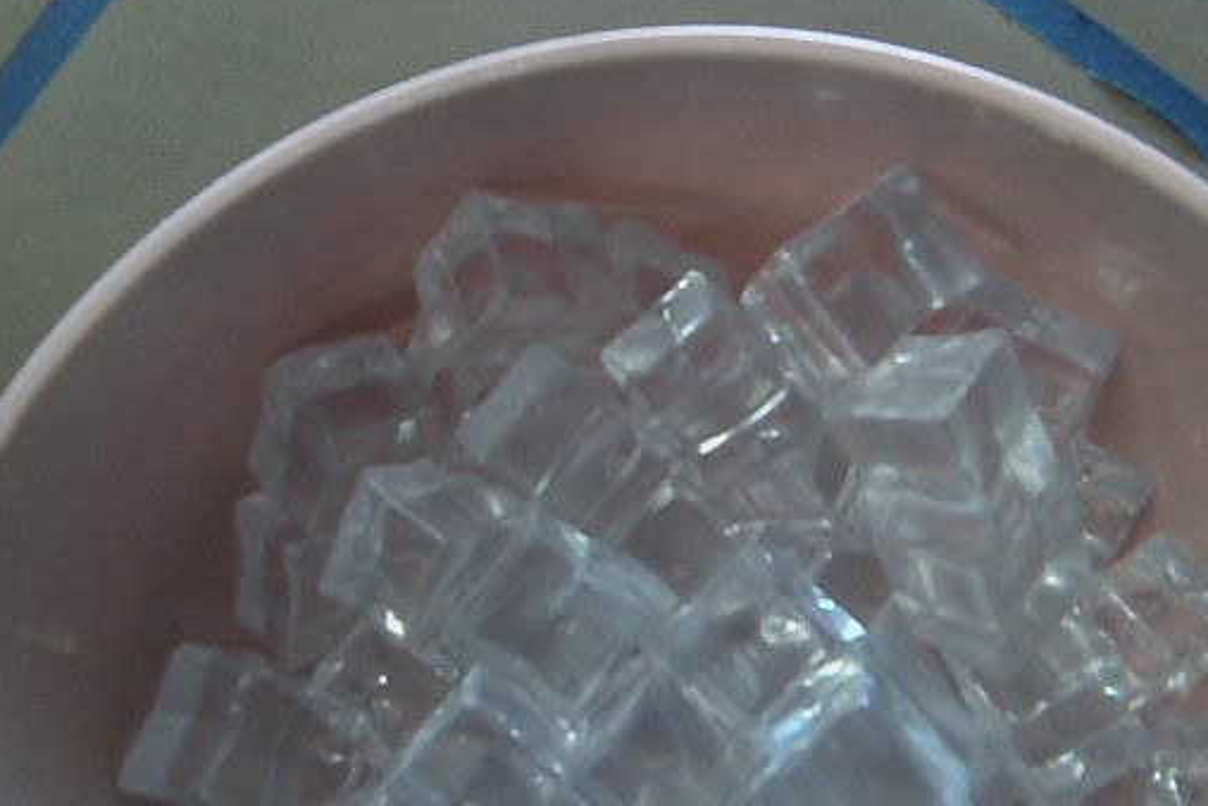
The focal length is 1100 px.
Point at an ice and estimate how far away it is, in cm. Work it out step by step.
Location: (858, 277)
Endpoints: (773, 340), (947, 224)
Span in pixels = √((947 − 773)² + (340 − 224)²) = 209 px
Actual span ≈ 3.0 cm
Depth = focal length × actual span ÷ span in pixels = 1100 × 3.0 ÷ 209 = 15.8 cm
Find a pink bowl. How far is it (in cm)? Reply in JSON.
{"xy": [75, 552], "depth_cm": 15.4}
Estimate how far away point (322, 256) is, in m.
0.155
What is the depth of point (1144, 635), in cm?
17.4
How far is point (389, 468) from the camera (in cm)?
17.5
